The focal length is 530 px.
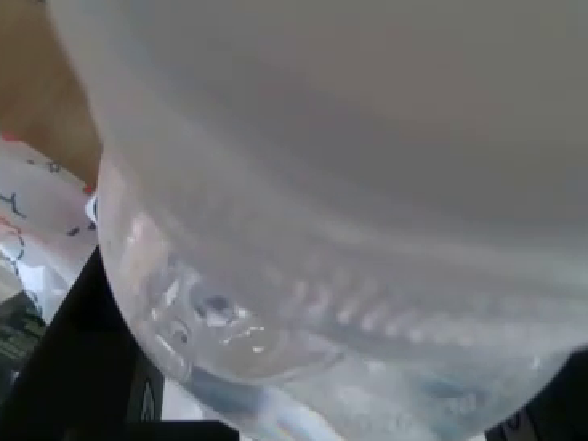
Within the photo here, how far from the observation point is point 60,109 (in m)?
0.318

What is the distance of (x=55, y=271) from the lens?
28.2 centimetres

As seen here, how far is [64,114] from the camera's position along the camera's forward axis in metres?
0.318

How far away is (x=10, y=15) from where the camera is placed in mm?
311
